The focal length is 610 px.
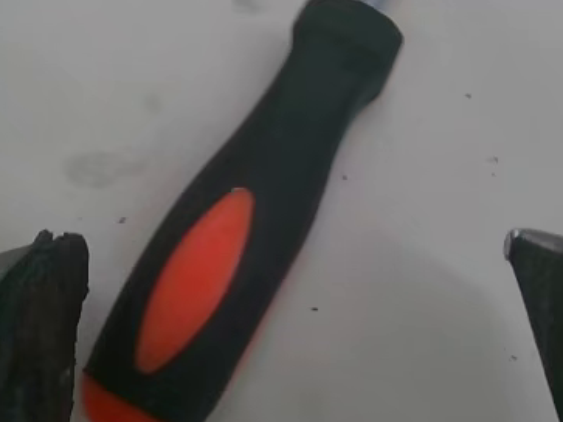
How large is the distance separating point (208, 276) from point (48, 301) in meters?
0.032

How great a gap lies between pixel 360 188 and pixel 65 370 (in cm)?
7.2

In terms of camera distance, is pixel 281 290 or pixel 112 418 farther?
pixel 281 290

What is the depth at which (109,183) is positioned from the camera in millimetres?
133

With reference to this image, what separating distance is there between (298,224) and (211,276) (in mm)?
21

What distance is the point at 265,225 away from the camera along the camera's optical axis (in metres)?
0.112

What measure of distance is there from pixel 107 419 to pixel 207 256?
3.3 centimetres

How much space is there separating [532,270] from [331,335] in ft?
0.135

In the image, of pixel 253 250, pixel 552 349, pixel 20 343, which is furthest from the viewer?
pixel 253 250

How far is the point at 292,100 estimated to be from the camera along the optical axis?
12.0 cm

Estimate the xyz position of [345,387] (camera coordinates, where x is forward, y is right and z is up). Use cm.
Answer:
(11.8, 1.2, -3.4)

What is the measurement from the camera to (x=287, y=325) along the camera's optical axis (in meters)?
0.121

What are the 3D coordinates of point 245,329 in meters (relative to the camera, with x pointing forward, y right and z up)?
(0.110, -0.007, -0.021)

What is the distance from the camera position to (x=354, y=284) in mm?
124

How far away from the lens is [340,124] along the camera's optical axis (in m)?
0.124

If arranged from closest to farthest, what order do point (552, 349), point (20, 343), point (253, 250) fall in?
point (20, 343) → point (552, 349) → point (253, 250)

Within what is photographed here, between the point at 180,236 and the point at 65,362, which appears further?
the point at 180,236

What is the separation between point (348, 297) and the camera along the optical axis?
123 mm

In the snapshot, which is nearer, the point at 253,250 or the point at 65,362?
the point at 65,362

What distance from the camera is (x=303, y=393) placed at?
4.62 inches

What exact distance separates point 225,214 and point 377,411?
0.155 feet

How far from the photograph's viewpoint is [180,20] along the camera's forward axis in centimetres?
14.8

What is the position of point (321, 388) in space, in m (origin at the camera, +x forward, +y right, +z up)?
(0.118, 0.007, -0.034)
